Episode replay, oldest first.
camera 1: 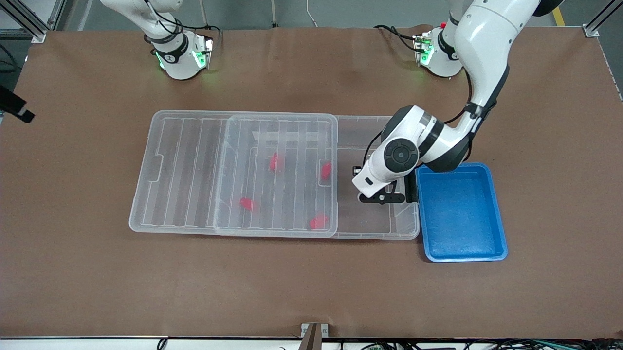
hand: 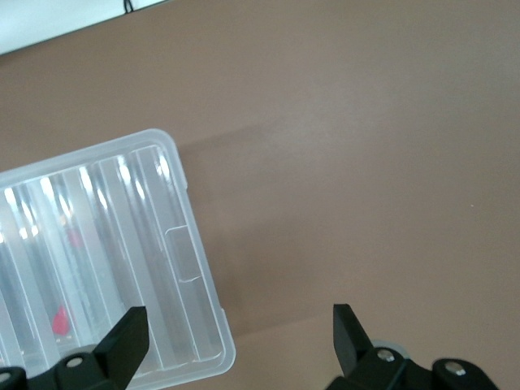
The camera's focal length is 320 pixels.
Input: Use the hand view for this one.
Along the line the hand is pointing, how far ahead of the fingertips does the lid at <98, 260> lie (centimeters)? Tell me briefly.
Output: 32.7 cm more.
